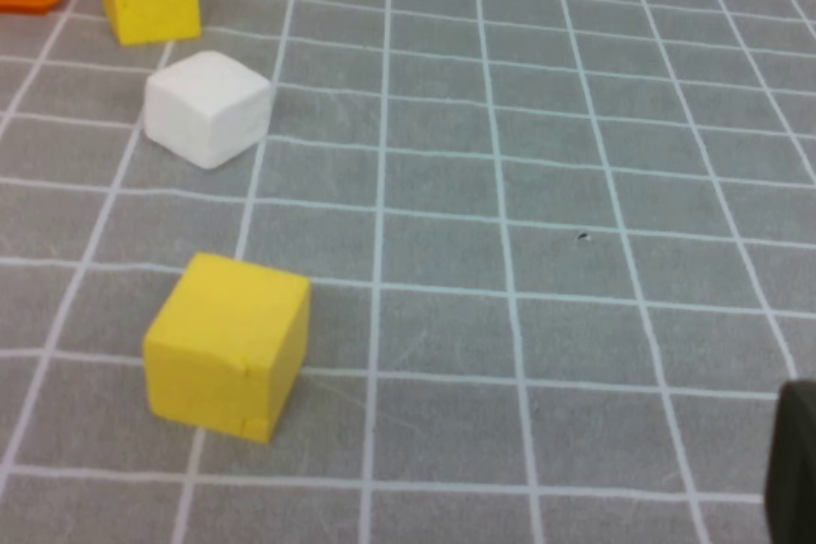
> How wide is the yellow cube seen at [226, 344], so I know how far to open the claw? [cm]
Roughly 4.3 cm.
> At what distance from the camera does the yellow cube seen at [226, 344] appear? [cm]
I'd say 23.9 cm.
